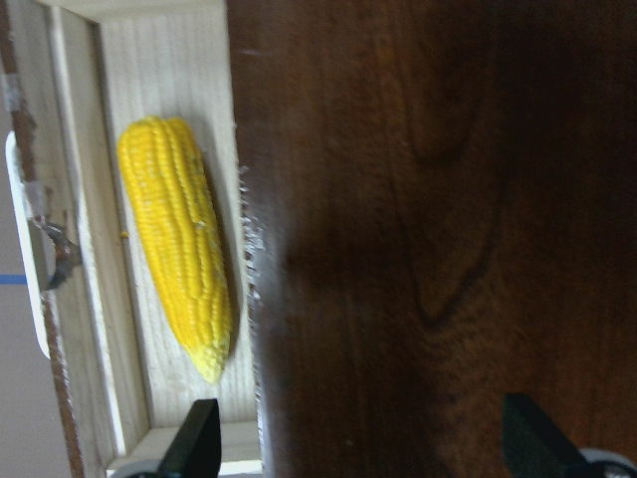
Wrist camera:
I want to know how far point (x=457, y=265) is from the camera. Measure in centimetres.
17.7 cm
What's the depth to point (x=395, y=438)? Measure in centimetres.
18.8 cm
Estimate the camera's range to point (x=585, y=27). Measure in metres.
0.164 m
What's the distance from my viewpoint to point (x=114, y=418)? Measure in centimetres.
31.2 cm
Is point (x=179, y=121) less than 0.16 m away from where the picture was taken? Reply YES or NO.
NO
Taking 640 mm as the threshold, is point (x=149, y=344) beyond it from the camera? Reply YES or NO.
NO
